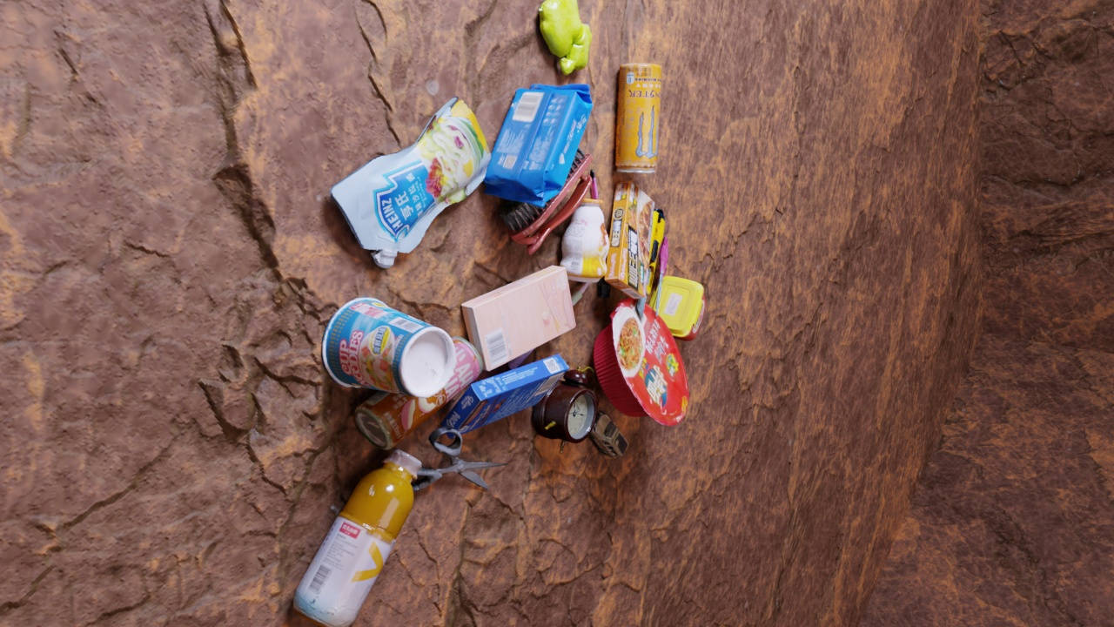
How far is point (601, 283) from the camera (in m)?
1.109
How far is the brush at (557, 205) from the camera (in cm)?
98.2
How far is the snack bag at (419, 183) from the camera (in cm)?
84.0
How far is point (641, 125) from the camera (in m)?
1.074
